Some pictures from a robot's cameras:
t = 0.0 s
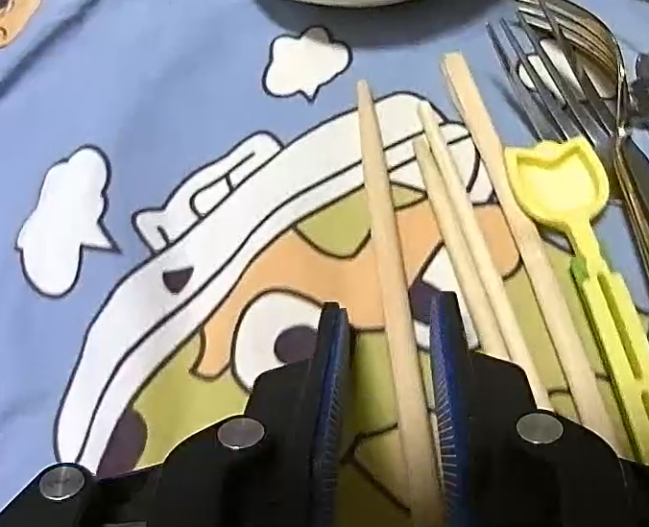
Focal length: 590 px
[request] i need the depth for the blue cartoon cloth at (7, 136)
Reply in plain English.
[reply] 18.0 cm from the camera.
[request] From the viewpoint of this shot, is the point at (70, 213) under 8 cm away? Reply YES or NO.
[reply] NO
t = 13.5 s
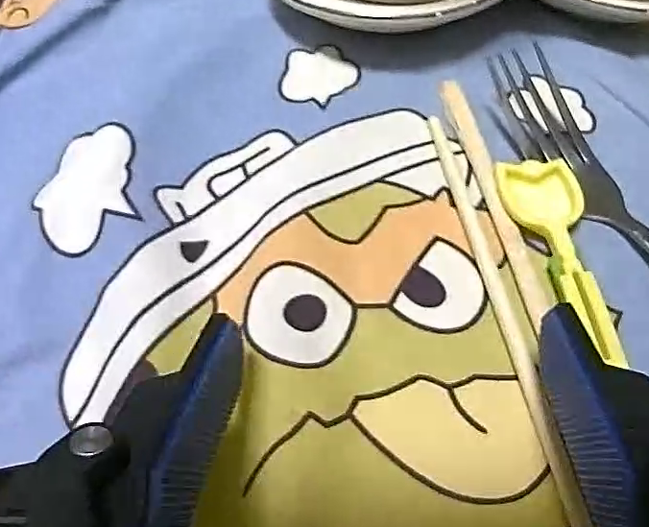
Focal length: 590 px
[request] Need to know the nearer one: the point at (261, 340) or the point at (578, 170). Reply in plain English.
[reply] That would be the point at (261, 340).
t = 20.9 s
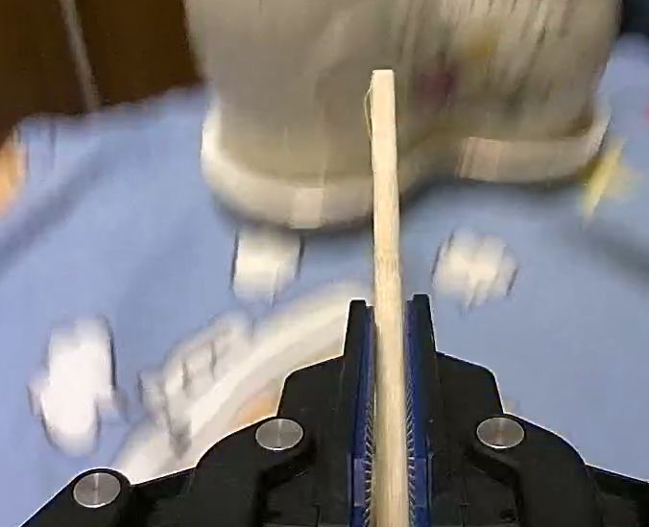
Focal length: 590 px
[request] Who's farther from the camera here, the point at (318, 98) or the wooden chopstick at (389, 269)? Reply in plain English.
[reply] The point at (318, 98) is the more distant one.
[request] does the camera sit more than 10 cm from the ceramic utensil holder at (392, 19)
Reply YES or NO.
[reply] YES
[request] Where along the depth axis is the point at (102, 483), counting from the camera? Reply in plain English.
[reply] The depth is 7.2 cm.
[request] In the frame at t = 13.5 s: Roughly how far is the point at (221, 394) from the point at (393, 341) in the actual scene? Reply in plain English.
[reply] roughly 4.8 cm
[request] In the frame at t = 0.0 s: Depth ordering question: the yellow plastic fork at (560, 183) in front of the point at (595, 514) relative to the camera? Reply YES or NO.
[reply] NO
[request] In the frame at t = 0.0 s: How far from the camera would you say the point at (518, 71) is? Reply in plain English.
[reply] Its depth is about 16.0 cm.
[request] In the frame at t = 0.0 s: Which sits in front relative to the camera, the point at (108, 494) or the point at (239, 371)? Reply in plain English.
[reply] The point at (108, 494) is nearer the lens.
